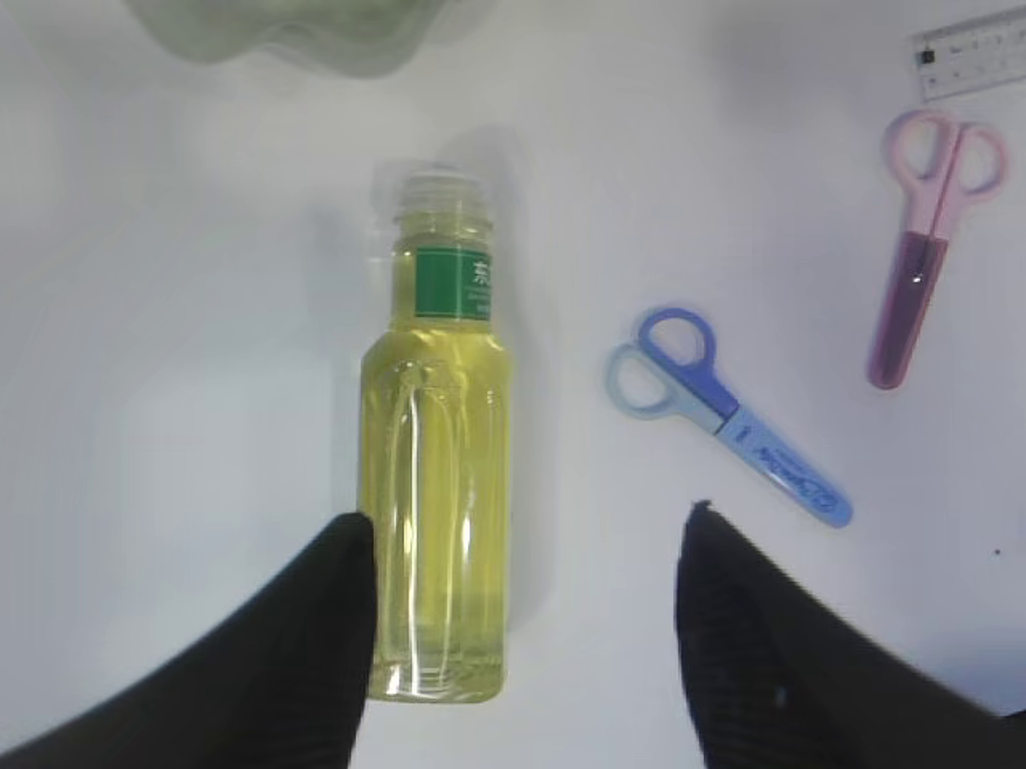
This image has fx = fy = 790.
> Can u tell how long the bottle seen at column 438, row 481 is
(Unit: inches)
8.6
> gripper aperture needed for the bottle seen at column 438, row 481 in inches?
2.2
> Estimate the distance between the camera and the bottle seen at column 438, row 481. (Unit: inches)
11.6
